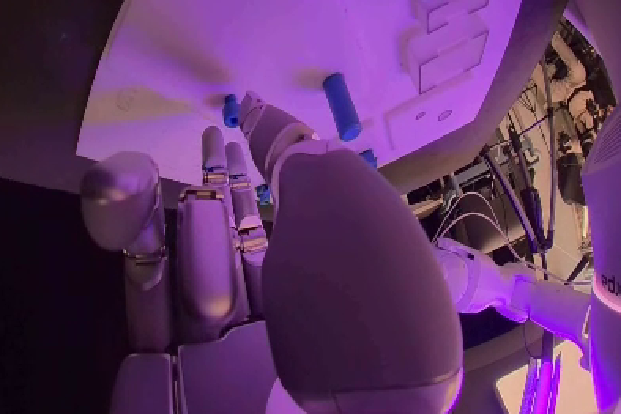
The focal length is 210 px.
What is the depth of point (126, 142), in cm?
16.5
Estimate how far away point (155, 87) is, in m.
0.13
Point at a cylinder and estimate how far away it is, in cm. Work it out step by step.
Location: (347, 123)
Edges: (331, 74), (353, 138)
Apparent span = sqrt((353 - 331)**2 + (138 - 74)**2) = 68 px
Physical span ~ 4.3 cm
Distance = focal length * physical span / apparent span = 210 * 4.3 / 68 = 13.3 cm
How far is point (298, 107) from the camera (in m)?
0.18
